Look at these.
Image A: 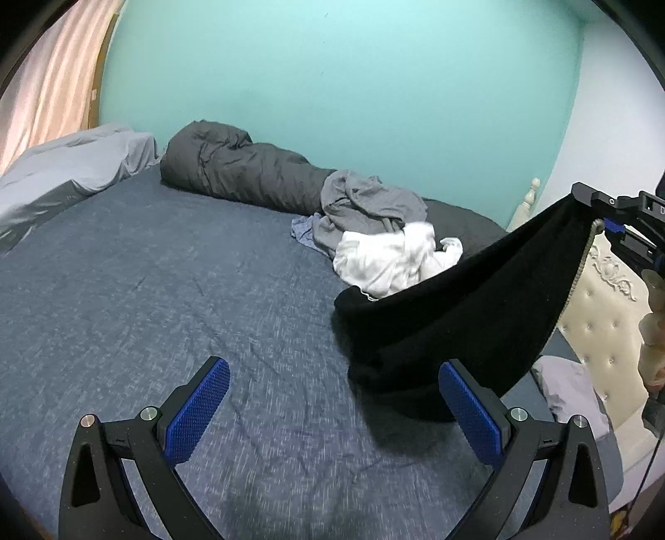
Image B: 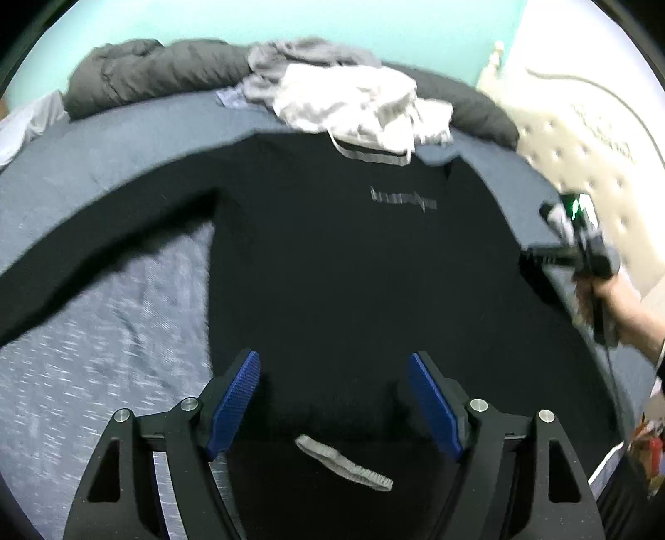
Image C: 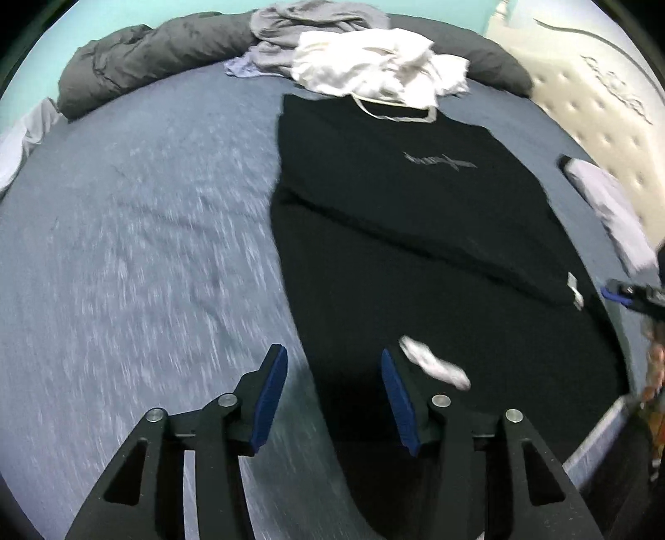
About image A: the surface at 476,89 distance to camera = 87.0cm.
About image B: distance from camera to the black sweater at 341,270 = 21.3cm.
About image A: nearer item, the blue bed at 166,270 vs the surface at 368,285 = The blue bed at 166,270.
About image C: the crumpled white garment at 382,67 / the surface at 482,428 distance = 52.2cm.
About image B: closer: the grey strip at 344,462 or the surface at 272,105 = The grey strip at 344,462.
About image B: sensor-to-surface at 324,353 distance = 16.6cm.
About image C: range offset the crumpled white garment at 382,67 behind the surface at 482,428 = 27.3cm.
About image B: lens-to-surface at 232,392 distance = 8.1cm.
